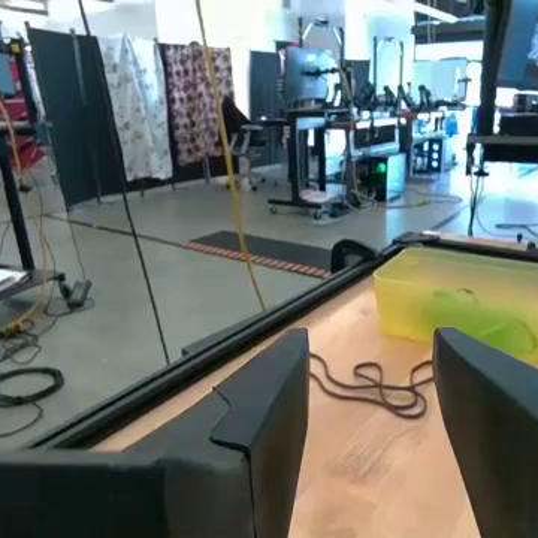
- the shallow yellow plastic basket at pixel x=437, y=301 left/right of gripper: right
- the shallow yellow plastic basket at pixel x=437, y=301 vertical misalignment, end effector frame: down by 13.6 centimeters
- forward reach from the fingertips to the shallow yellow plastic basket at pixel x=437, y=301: 35.2 centimeters
